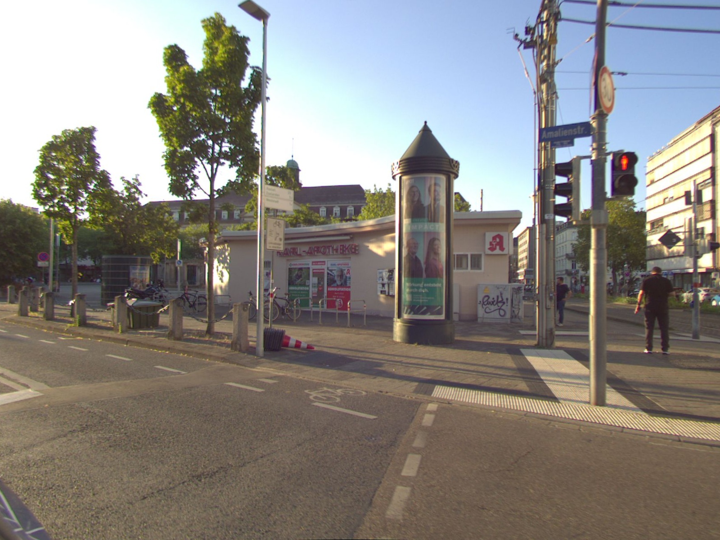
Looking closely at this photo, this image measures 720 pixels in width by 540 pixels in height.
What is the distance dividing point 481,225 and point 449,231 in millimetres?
6606

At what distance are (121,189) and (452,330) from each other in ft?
84.3

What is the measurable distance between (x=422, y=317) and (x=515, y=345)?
2121 mm

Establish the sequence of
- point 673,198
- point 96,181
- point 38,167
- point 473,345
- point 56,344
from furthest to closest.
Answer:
point 673,198
point 96,181
point 38,167
point 56,344
point 473,345

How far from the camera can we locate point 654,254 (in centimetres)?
6125

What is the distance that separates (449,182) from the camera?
35.8 feet

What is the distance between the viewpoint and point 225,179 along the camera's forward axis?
1191cm

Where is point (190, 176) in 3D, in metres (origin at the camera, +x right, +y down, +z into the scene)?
(-4.24, -2.27, 11.19)

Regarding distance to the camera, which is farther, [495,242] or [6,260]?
[6,260]

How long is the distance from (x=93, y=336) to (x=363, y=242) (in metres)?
10.9

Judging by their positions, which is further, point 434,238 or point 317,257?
point 317,257

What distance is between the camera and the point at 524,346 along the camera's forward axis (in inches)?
390

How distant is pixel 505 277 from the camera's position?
54.6ft

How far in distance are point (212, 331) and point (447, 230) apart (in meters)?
6.57

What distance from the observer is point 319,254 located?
2169 cm

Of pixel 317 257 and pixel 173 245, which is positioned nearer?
pixel 317 257

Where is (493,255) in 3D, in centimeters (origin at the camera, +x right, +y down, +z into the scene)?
(499, -52, 1681)

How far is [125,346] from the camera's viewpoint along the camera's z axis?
10856 millimetres

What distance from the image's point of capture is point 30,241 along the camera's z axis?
34.2m

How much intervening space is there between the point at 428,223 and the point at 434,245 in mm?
515

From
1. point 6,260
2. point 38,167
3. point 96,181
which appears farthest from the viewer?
point 6,260

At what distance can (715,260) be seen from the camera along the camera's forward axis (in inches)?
1794

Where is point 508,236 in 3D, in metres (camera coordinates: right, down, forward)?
(5.46, -1.20, 16.59)
